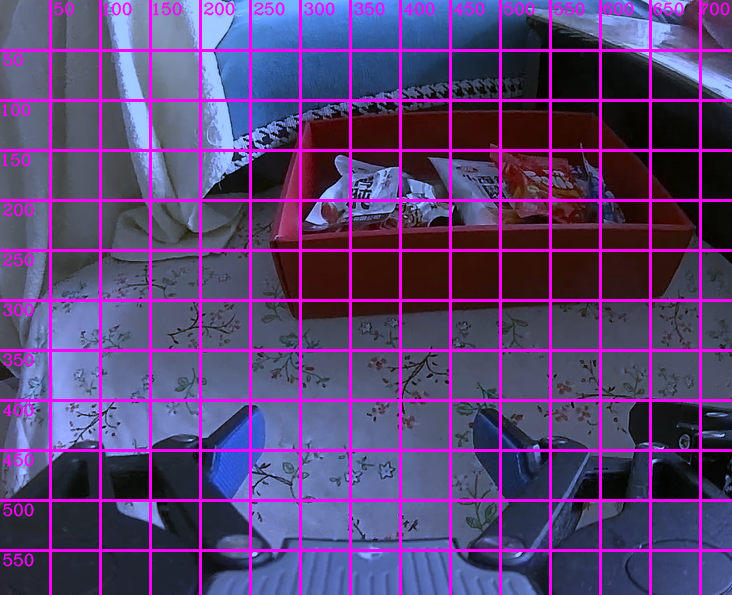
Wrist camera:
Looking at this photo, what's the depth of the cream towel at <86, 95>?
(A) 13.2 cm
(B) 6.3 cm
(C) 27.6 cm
C
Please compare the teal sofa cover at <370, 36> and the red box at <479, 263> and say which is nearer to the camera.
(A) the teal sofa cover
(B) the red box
B
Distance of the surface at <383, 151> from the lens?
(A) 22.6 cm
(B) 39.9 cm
B
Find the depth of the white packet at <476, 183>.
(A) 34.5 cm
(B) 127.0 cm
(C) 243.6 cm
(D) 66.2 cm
A
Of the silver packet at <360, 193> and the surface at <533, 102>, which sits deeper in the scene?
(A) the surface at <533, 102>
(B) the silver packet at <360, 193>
A
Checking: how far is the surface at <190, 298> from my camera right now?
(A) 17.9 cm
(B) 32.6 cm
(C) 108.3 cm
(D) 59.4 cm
B
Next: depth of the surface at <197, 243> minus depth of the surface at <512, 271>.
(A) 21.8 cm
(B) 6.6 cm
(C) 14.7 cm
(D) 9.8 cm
D
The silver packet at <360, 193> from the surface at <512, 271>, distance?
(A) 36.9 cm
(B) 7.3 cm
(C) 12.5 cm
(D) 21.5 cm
C
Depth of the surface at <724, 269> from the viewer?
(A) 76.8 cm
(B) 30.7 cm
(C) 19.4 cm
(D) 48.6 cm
B
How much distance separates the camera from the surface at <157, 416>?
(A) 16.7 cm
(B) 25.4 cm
B
